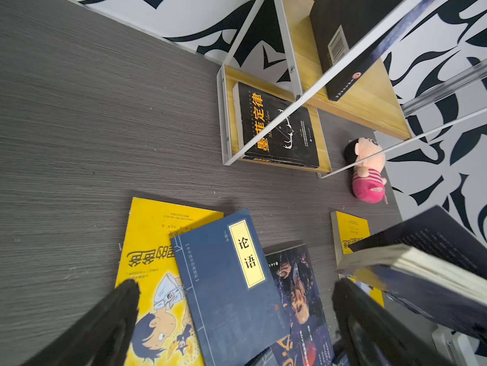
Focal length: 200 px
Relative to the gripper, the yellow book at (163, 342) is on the left.
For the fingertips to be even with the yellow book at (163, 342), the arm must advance 3 in.
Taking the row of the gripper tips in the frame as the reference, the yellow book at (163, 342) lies below it.
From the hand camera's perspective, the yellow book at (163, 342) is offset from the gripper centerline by 8 in down.
